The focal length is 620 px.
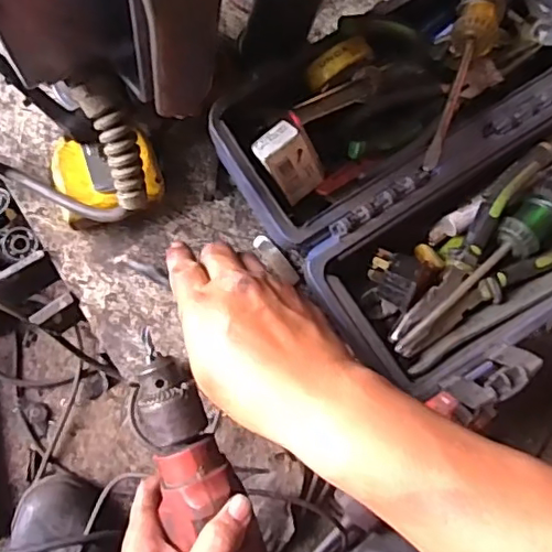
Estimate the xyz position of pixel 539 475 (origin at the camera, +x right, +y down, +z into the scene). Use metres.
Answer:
(0.122, 0.092, 0.305)

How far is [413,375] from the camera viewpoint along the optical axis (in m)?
0.412

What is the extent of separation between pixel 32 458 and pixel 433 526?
1.782 ft

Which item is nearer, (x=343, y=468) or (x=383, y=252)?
(x=343, y=468)

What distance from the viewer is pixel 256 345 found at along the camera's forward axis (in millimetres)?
342

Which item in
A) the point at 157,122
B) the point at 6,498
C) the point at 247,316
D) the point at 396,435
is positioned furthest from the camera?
the point at 6,498

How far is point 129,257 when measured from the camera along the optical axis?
1.494 ft

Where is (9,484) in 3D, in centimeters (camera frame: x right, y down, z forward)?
(-30.4, 23.7, 70.3)

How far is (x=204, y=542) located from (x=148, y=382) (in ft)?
0.347

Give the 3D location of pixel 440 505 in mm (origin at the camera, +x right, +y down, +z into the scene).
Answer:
(76, 106, 303)

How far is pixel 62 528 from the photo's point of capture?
25.77 inches

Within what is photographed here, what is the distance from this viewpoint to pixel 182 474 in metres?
0.415

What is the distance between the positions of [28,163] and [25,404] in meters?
0.366

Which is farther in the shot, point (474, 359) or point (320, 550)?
point (320, 550)

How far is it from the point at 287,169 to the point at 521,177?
15.6 cm

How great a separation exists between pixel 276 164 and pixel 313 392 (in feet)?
0.523

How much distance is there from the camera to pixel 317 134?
1.472 feet

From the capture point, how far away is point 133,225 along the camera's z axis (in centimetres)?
46.1

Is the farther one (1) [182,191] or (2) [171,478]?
(1) [182,191]

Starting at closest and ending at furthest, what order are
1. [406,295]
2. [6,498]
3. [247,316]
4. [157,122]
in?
[247,316] → [406,295] → [157,122] → [6,498]

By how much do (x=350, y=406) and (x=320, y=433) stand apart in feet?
0.070

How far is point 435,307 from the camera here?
413 mm

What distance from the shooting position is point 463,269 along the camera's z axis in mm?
418
